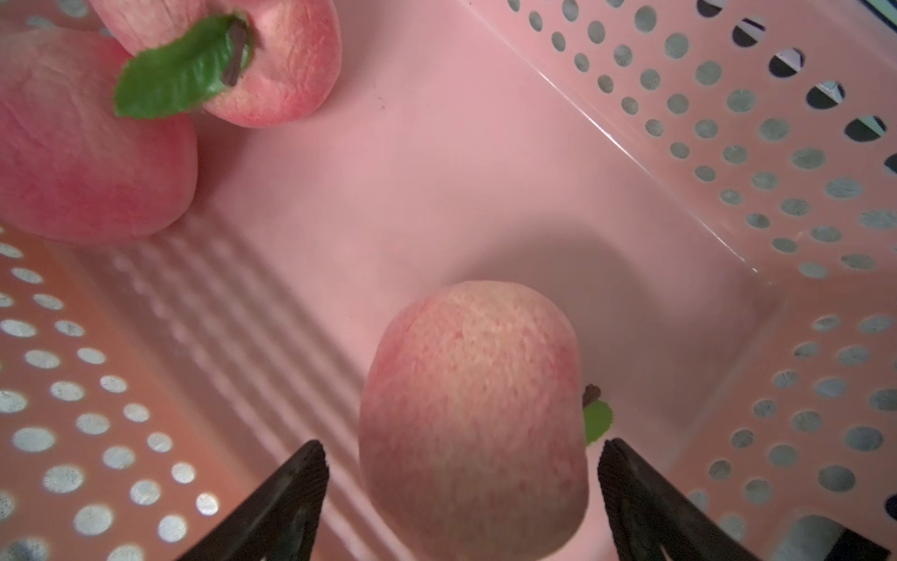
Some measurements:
To center on the peach at pixel (98,174), the arm must translate left.
In the gripper's forward direction, the gap from the tips to the peach at pixel (98,174) measures 48mm.
From the hand camera's perspective, the peach at pixel (98,174) is offset from the gripper centerline by 69mm up.
